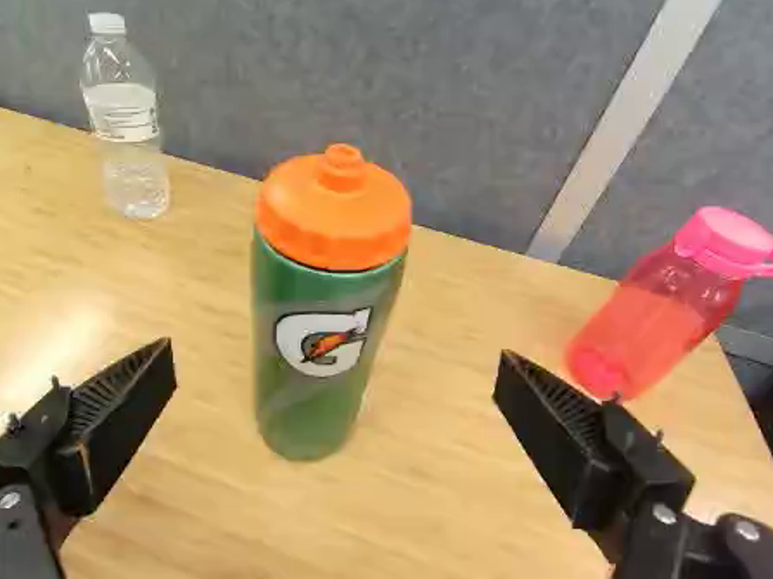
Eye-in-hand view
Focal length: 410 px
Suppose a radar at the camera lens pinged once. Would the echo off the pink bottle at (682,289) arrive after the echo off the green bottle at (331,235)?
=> yes
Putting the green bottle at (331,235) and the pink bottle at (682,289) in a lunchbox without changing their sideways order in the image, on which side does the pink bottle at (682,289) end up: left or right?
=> right
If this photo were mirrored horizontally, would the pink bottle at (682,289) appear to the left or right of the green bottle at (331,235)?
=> left
